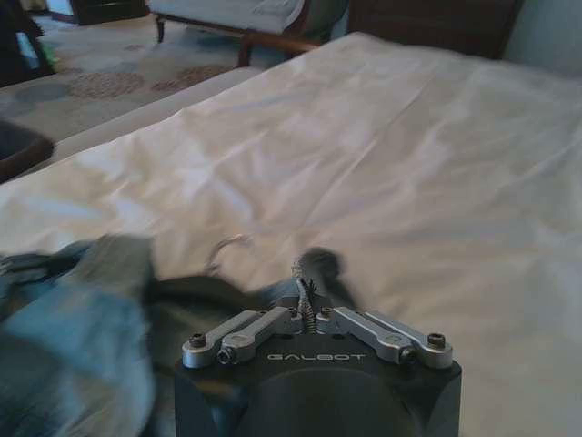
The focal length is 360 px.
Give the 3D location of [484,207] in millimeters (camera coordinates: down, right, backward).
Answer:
(-21, 317, -567)

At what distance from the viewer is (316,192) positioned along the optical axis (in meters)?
0.595

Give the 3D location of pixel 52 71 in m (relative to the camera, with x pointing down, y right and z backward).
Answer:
(-1.182, -1.860, -2.792)

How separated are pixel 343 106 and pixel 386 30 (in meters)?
2.188

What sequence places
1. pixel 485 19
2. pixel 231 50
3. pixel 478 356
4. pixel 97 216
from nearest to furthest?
pixel 478 356 < pixel 97 216 < pixel 485 19 < pixel 231 50

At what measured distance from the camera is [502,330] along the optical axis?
41.4cm

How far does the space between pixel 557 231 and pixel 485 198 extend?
11.3 centimetres

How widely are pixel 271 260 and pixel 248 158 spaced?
0.776ft

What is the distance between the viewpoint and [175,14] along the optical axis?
323.4 cm

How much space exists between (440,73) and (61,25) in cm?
444.5

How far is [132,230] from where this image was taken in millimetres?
511

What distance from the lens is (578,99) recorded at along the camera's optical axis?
39.90 inches

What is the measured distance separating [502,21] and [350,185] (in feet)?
7.889

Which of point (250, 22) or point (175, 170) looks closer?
point (175, 170)

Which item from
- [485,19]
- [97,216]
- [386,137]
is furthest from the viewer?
[485,19]

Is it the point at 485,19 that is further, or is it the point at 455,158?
the point at 485,19

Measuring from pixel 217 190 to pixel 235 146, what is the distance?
140 millimetres

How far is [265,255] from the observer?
493 millimetres

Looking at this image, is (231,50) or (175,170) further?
(231,50)

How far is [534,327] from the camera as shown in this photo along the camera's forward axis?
1.375ft

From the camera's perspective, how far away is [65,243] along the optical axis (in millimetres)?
483

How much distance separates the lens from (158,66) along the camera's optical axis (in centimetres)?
298.9

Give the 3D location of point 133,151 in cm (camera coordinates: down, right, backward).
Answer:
(-12.9, -28.7, -66.1)
